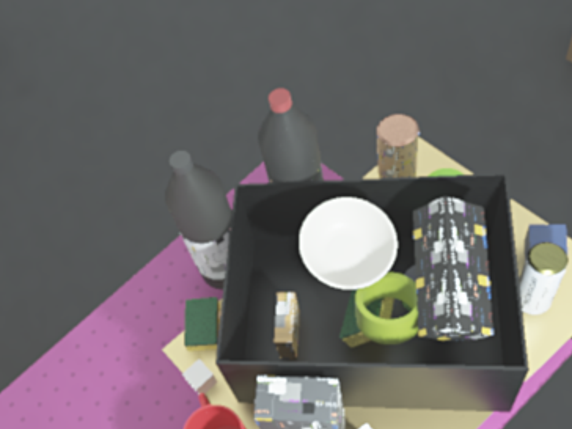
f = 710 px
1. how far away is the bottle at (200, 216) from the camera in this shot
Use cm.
102.3 cm
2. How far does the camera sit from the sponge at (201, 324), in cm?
115.4 cm
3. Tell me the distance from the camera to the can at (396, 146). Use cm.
118.4 cm
